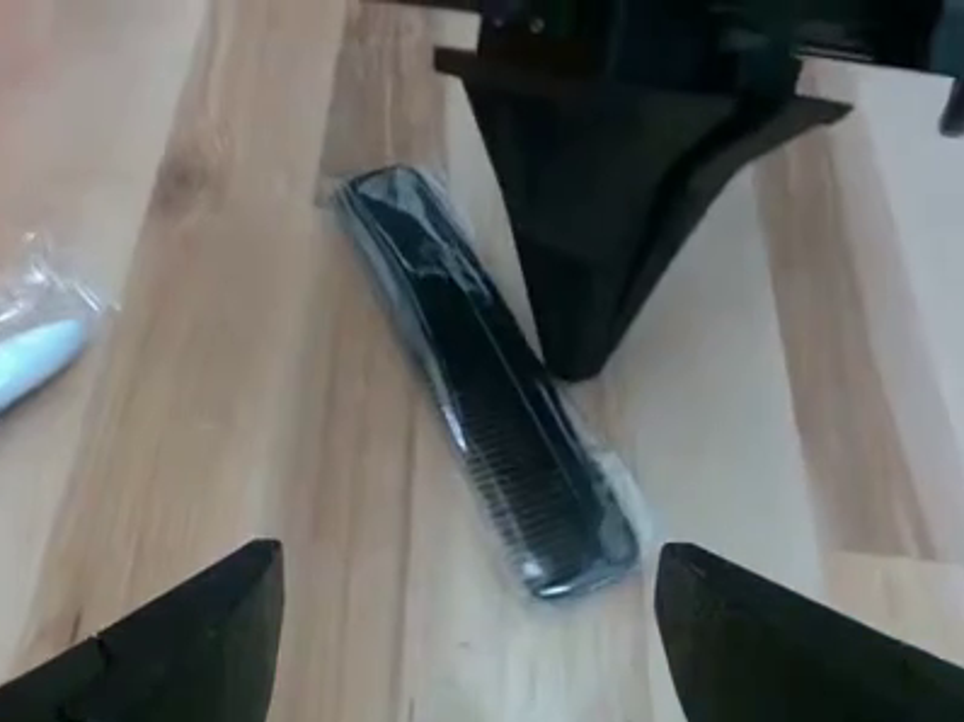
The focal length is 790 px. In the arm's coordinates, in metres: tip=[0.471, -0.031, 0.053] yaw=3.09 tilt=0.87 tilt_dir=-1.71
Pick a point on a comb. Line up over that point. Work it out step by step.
Comb: pixel (538, 480)
Spot straight below the gripper: (417, 668)
Gap right in the image ≈ 0.028 m
Gap up in the image ≈ 0.043 m
Image right, in the arm's axes = (cos(yaw), sin(yaw)) = (cos(3.09), sin(3.09)) = (-0.999, 0.052)
Image up, in the arm's axes = (-sin(yaw), cos(yaw)) = (-0.052, -0.999)
Move = gap right × image right + gap up × image up = 0.028 × (-0.999, 0.052) + 0.043 × (-0.052, -0.999) = (-0.030, -0.042) m
New position = tip + move = (0.471, -0.031) + (-0.030, -0.042) = (0.441, -0.073) m
Distance to move = √((-0.030)² + (-0.042)²) = 0.052 m
Lined up before the move (within 0.02 m)? 0.052 ≥ 0.02, so no
